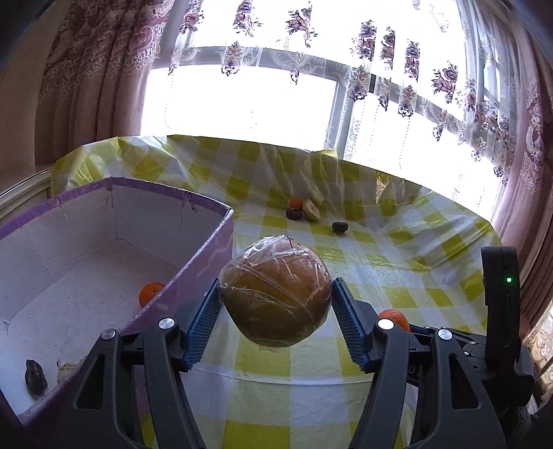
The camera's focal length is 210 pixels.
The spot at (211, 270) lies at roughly 18.2 centimeters from the camera.
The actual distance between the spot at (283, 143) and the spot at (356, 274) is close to 44.4 centimeters.
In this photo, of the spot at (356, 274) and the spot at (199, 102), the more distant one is the spot at (199, 102).
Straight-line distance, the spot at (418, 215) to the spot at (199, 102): 74.7 centimeters.
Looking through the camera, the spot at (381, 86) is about 53.0 centimeters away.
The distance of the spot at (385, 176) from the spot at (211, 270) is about 61.1 centimeters.
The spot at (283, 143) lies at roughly 61.6 centimeters from the camera.
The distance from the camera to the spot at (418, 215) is 52.4 centimeters.
